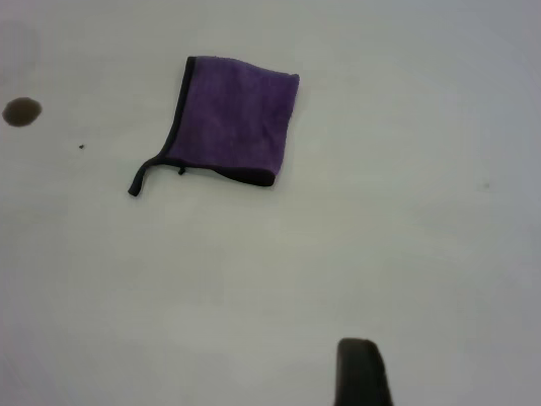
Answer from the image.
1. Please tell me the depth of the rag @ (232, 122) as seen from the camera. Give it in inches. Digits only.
22.5
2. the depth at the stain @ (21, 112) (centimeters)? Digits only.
58.3
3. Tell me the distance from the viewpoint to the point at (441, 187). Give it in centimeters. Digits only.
56.1
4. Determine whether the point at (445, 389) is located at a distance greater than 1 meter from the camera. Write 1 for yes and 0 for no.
0
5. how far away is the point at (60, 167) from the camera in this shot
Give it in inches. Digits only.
21.8
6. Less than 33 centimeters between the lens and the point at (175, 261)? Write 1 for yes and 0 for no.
0
